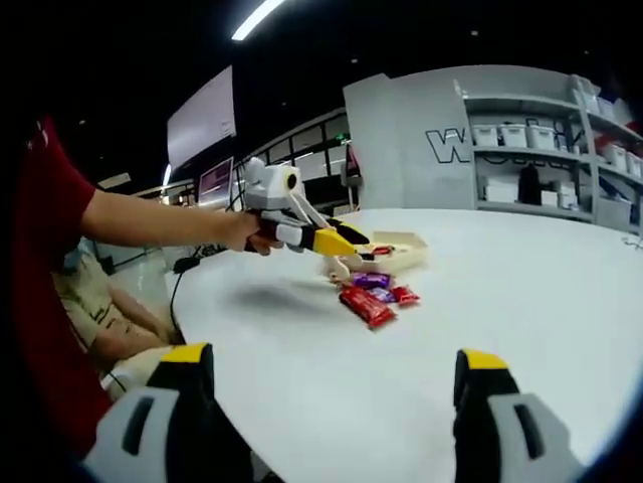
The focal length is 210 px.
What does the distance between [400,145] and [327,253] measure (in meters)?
2.614

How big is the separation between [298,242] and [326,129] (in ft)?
12.767

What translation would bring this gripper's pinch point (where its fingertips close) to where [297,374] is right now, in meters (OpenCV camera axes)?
(-0.041, 0.053, 0.037)

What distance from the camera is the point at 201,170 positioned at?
0.911 metres

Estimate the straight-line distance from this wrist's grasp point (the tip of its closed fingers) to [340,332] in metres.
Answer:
0.097

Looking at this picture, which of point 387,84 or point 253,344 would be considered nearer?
point 253,344

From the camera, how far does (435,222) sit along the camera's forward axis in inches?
28.02

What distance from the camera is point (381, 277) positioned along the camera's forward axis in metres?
0.304

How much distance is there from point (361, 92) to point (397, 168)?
1.243m

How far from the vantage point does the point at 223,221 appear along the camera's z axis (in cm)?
29.2

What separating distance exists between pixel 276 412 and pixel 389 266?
0.261 meters

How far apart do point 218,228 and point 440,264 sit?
387 millimetres

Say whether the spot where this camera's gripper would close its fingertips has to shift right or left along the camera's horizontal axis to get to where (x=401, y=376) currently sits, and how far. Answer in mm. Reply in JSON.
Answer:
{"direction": "right", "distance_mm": 47}

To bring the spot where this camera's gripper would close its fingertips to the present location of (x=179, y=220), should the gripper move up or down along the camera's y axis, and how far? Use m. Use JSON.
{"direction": "up", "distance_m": 0.105}

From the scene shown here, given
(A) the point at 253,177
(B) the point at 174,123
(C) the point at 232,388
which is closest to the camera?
(C) the point at 232,388

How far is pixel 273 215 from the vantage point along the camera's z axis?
267 millimetres

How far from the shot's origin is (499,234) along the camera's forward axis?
1.552ft

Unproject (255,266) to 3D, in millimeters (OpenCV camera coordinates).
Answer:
(-185, 32, 492)

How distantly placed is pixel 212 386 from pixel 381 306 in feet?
0.644

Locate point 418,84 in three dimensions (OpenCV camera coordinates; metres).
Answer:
(1.133, -2.197, 1.907)

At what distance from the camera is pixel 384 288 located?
0.940ft

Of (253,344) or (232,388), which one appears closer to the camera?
(232,388)

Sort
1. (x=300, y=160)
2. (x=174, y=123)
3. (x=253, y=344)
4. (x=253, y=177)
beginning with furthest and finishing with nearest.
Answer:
1. (x=300, y=160)
2. (x=174, y=123)
3. (x=253, y=177)
4. (x=253, y=344)

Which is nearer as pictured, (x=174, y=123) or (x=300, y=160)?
(x=174, y=123)

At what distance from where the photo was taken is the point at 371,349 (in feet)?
0.611

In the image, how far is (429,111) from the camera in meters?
1.997

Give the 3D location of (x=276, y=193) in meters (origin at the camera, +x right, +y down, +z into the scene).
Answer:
(-0.074, -0.081, 0.273)
